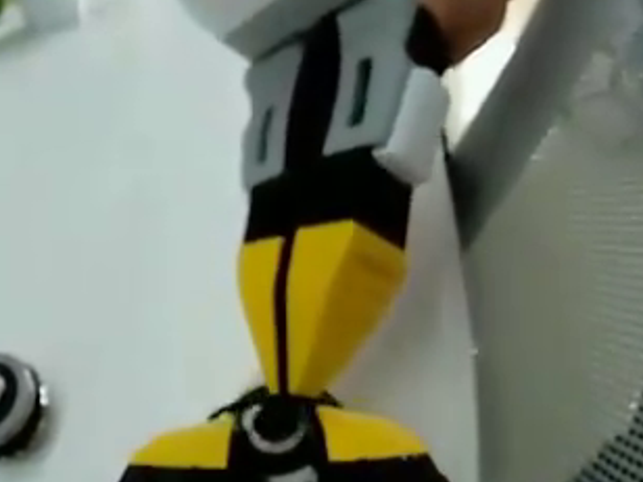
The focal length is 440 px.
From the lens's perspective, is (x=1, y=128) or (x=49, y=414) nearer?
(x=49, y=414)

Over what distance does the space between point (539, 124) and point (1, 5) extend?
2.633 ft

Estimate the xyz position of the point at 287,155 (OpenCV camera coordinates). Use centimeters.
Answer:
(-1.1, -2.8, 14.4)

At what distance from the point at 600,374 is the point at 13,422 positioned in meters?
0.22

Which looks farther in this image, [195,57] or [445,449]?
[195,57]

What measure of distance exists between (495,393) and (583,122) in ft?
0.43

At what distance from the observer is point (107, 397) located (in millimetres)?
147

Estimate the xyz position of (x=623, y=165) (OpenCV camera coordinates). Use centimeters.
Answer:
(13.5, -3.0, 16.2)

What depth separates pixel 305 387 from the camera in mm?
116

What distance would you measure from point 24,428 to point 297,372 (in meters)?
0.10

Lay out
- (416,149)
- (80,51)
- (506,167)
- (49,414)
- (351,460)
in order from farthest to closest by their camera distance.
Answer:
(80,51) → (506,167) → (49,414) → (416,149) → (351,460)

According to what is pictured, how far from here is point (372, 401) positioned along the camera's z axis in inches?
5.86

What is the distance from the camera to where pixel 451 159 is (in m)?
0.26

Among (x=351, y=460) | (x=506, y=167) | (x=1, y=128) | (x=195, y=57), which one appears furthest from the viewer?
(x=195, y=57)

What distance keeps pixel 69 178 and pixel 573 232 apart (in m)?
0.29

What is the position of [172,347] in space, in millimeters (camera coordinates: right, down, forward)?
(-58, 43, 165)

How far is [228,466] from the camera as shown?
0.09 meters

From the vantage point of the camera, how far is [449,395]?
0.15m

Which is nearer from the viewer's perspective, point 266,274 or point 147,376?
point 266,274

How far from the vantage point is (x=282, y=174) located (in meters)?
0.14

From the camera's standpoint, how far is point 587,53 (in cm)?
17.8

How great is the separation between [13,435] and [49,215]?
0.15 meters

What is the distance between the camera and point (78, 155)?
27.5cm
